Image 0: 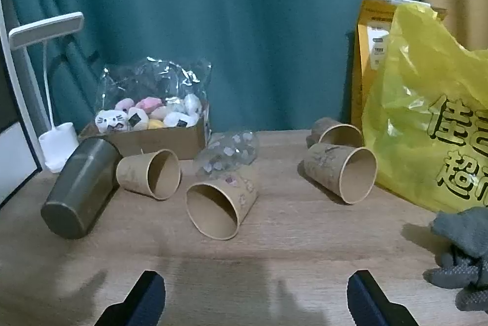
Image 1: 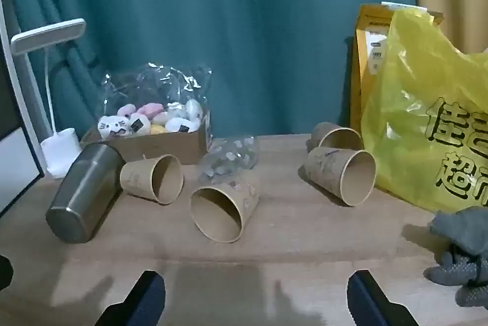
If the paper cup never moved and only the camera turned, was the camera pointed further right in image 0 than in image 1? yes
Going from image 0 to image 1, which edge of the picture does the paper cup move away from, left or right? left
